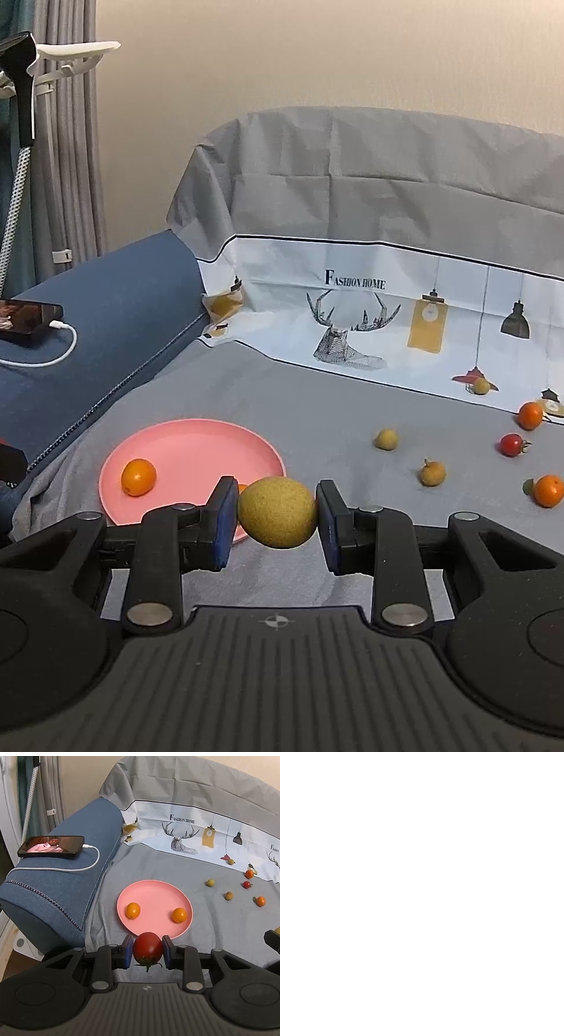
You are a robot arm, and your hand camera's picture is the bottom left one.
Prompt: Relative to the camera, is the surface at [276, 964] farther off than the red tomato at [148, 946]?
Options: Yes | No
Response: Yes

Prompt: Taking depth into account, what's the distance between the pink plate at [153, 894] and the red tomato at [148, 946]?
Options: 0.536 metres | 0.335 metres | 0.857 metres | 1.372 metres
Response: 0.335 metres

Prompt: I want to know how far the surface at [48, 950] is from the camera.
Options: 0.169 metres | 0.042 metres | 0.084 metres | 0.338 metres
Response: 0.338 metres

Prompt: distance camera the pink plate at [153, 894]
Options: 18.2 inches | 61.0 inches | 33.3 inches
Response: 18.2 inches

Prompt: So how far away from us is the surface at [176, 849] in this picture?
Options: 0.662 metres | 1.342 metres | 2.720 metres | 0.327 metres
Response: 0.662 metres

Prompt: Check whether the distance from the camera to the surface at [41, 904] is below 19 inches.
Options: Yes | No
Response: Yes

